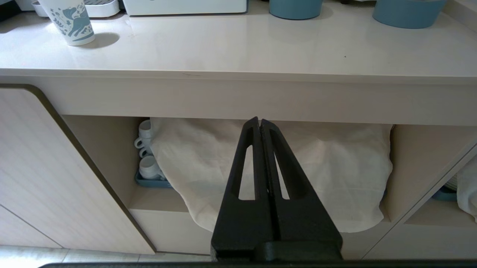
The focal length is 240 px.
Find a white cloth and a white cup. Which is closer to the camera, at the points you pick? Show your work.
White cloth: at (340, 150), depth ≈ 65.4 cm
White cup: at (149, 169), depth ≈ 77.0 cm
Compare the depths: 65.4 < 77.0
Answer: white cloth
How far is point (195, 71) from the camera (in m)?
0.384
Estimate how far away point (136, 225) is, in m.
0.819
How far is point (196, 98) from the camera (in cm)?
42.5
